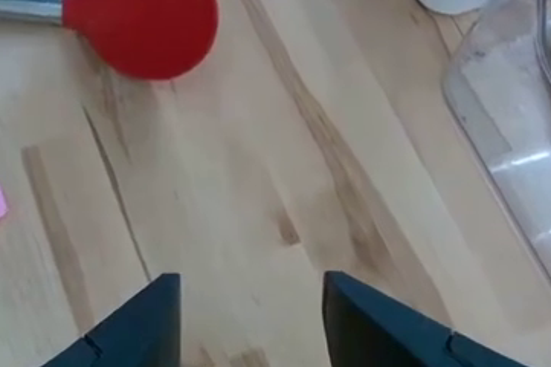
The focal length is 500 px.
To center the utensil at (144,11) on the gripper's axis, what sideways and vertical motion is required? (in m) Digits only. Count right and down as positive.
-0.051, -0.065
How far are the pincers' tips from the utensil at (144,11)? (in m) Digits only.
0.224
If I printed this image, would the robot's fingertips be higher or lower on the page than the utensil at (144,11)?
lower
